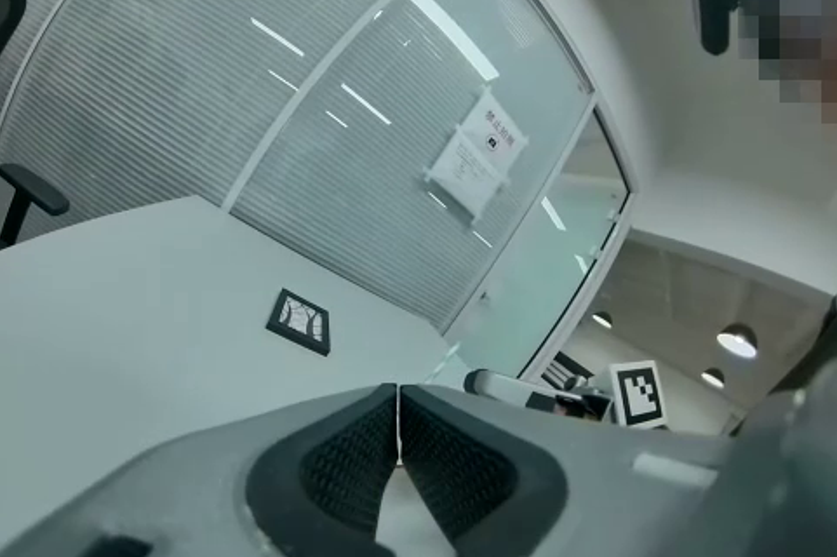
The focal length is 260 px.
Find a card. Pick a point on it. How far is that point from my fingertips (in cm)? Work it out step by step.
Where the fingertips would meet: at (414, 380), depth ~ 11.0 cm
Card: at (298, 321), depth ~ 45.0 cm
Ahead = object depth - fingertip depth = 45.0 - 11.0 = 34.0 cm
Right of the fingertips ~ -18.5 cm
Down from the fingertips ~ 5.8 cm
Total distance = sqrt(ahead**2 + right**2 + down**2) = sqrt(34.0**2 + (-18.5)**2 + 5.8**2) = 39.1 cm
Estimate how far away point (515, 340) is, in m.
1.73
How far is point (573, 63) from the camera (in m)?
1.10
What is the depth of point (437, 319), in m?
1.27
